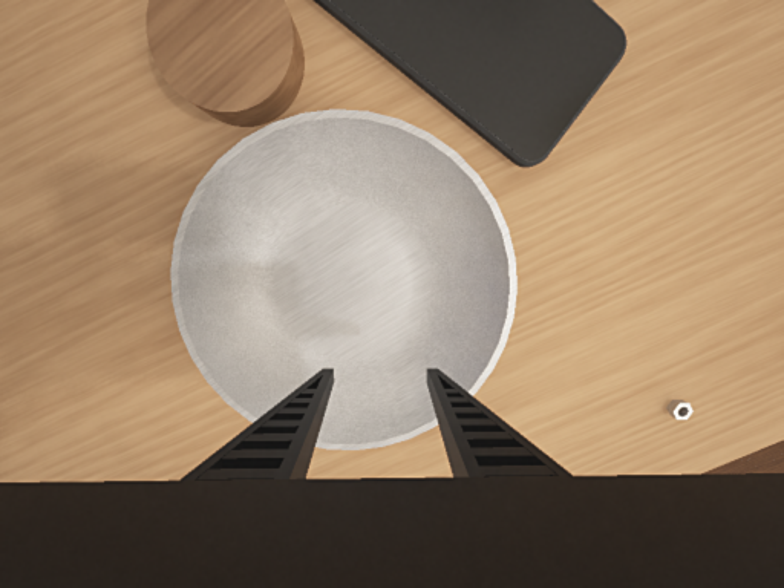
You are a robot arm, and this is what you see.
Prompt: Which way is the phone from the hand, and how far along each of the hand's axes?
a) 5.3 centimeters to the left; 12.7 centimeters up; 4.9 centimeters forward b) 5.3 centimeters to the right; 12.7 centimeters up; 4.9 centimeters forward c) 5.3 centimeters to the left; 12.7 centimeters down; 4.9 centimeters forward d) 5.3 centimeters to the right; 12.7 centimeters down; 4.9 centimeters forward
Response: b

Prompt: Does the bowl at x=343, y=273 lie closer than 13 centimeters to the tips of the claw?
a) No b) Yes
Response: b

Prompt: What is the projected distance from the fingertips to the nut along the approach direction?
a) 21.7 centimeters b) 5.3 centimeters c) 13.6 centimeters d) 8.5 centimeters
Response: b

Prompt: Side of the cylinder with respect to the end effector: left or right?
a) left b) right
Response: a

